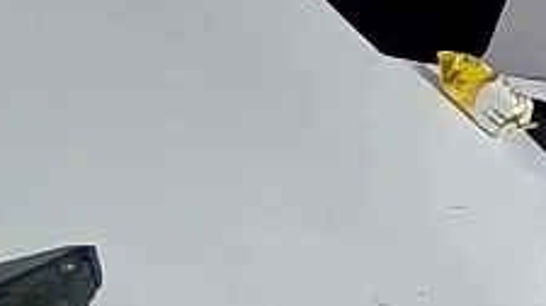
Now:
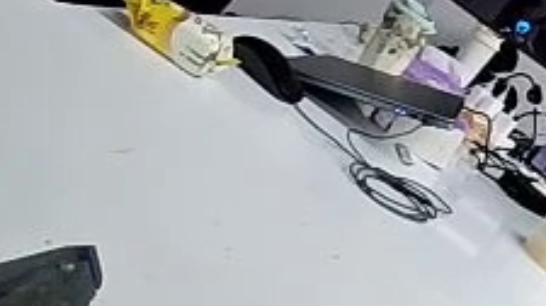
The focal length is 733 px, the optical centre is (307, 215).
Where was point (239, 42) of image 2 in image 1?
[534, 105]
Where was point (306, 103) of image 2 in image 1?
out of view
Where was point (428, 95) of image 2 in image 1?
out of view
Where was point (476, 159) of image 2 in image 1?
out of view
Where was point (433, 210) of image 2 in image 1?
out of view
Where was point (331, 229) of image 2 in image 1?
out of view
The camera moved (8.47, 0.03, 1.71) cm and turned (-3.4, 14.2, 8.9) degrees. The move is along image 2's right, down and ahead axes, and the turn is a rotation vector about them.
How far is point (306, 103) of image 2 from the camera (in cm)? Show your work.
Match in image 1: out of view, so can't triangulate
Estimated depth ~ 82.3 cm
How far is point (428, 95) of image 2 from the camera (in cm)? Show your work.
Match in image 1: out of view, so can't triangulate
Estimated depth ~ 98.0 cm
